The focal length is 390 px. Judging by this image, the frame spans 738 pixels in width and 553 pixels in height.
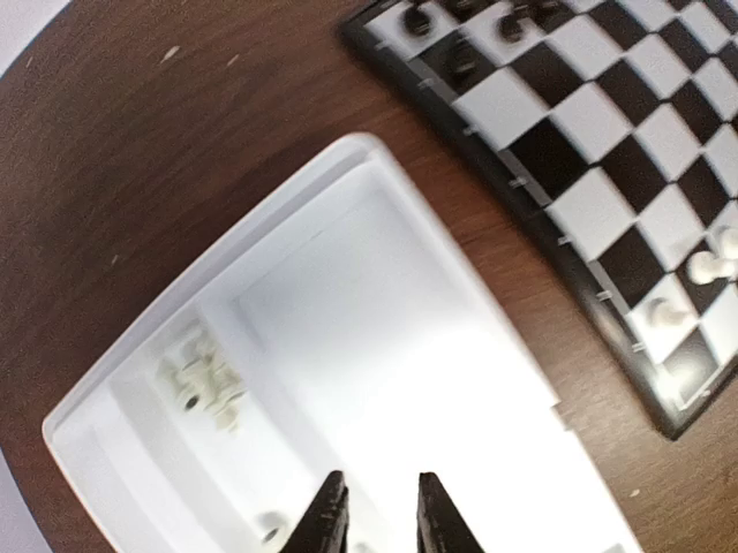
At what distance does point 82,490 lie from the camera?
0.174m

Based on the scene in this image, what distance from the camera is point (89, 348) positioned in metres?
0.213

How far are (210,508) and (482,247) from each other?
0.205m

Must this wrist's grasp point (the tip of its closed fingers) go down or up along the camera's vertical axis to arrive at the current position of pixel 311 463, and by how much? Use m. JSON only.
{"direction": "down", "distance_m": 0.039}

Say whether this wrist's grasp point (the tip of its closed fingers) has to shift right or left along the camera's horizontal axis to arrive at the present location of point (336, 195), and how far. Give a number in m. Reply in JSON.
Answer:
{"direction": "left", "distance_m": 0.019}

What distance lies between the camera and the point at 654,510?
16.7cm

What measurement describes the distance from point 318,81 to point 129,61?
0.516 feet

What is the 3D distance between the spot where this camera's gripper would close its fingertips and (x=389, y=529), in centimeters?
11.9

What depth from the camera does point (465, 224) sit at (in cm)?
18.0

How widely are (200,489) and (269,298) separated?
0.120m

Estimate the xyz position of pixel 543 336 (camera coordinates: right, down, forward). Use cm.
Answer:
(7.9, 2.4, 17.6)

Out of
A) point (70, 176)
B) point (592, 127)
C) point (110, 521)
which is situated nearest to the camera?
point (592, 127)

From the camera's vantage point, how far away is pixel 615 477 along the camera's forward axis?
6.71 inches

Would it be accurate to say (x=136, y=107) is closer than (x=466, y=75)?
No

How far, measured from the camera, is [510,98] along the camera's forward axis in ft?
0.526

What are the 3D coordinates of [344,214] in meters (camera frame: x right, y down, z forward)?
(-0.017, -0.035, 0.183)

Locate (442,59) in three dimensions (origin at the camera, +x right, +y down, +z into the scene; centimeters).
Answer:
(3.0, -11.0, 16.4)

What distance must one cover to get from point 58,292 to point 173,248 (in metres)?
0.121

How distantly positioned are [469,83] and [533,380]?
13.5cm

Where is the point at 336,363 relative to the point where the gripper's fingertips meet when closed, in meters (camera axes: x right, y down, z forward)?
(-0.023, -0.016, 0.093)

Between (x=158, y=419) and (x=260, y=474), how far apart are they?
6.8cm

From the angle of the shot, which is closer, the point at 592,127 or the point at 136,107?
the point at 592,127

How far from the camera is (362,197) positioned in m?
0.177

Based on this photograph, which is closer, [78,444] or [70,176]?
[78,444]

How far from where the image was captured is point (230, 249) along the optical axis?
15.3cm

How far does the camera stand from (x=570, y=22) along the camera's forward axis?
154 millimetres

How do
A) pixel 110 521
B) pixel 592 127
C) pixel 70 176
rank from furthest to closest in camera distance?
pixel 70 176, pixel 110 521, pixel 592 127
